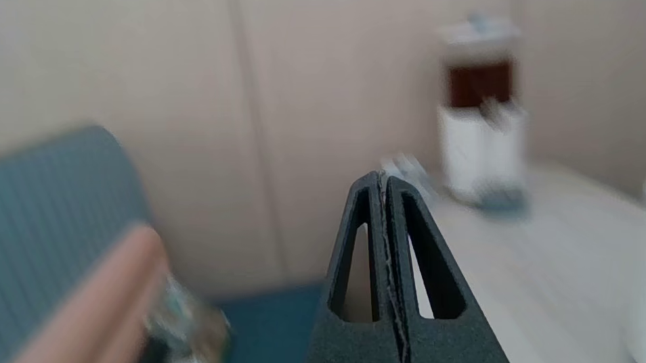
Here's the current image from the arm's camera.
Between the spot at (26, 40) and the spot at (548, 72), which is nearer the lens?

the spot at (26, 40)

Tell me the distance from the viewpoint to the spot at (88, 1).

121 cm

What is the true 3D distance from the spot at (197, 151) to the spot at (397, 128)?

63 cm

From this vantage point, how far off is the spot at (520, 81)?

143 cm

